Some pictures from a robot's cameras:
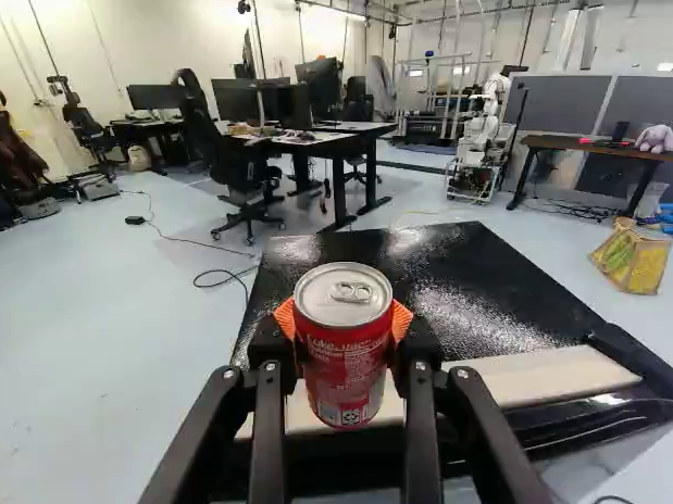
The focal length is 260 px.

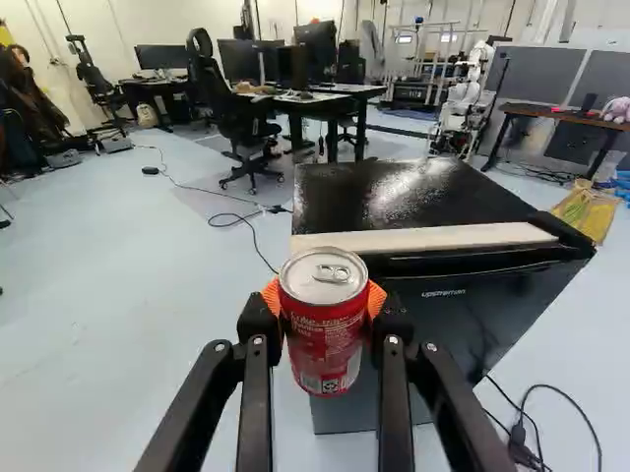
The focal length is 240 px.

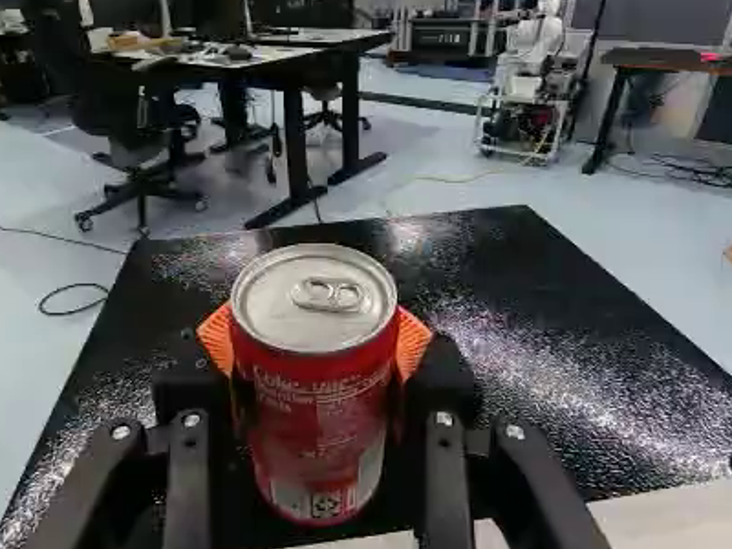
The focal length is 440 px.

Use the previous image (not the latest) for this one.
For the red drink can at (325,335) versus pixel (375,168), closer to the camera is the red drink can at (325,335).
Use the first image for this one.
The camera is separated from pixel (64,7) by 3692 mm.
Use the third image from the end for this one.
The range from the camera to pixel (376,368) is 148 mm.
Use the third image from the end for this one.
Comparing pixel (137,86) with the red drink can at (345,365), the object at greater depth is pixel (137,86).
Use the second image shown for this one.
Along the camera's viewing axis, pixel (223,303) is 1245 mm out.
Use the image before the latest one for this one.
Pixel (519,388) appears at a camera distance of 927 mm.
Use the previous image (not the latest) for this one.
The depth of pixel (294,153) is 3202 mm.
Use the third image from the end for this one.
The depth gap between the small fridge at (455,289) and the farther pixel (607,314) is 966 mm.
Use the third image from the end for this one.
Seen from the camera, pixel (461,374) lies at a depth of 119 mm.
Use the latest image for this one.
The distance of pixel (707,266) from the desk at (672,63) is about 1128 mm.
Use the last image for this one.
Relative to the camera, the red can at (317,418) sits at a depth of 143 mm.
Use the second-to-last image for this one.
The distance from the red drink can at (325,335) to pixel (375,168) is 568 mm.
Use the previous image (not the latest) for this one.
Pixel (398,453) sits 79 mm from the camera.
